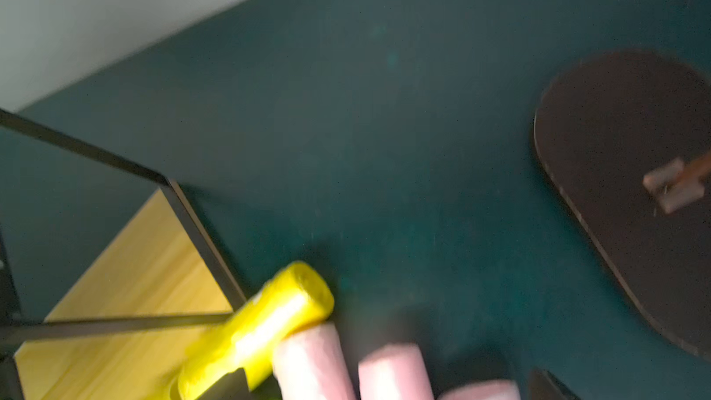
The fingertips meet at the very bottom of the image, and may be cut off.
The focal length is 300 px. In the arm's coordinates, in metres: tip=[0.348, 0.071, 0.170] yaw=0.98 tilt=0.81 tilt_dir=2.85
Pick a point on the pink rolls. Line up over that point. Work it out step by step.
Pink rolls: pixel (316, 398)
Where the gripper would land: (439, 349)
Offset right in the picture ≈ -0.091 m
Offset up in the picture ≈ -0.033 m
Picture right, in the arm's axes = (cos(yaw), sin(yaw)) = (cos(0.98), sin(0.98)) = (0.557, 0.830)
Picture up, in the arm's axes = (-sin(yaw), cos(yaw)) = (-0.830, 0.557)
Move = offset right × picture right + offset up × picture up = -0.091 × (0.557, 0.830) + (-0.033) × (-0.830, 0.557) = (-0.023, -0.094) m
New position = tip + move = (0.348, 0.071) + (-0.023, -0.094) = (0.325, -0.023) m
Length of the move = √((-0.023)² + (-0.094)²) = 0.097 m
Already lined up (within 0.02 m)? 0.097 ≥ 0.02, so no
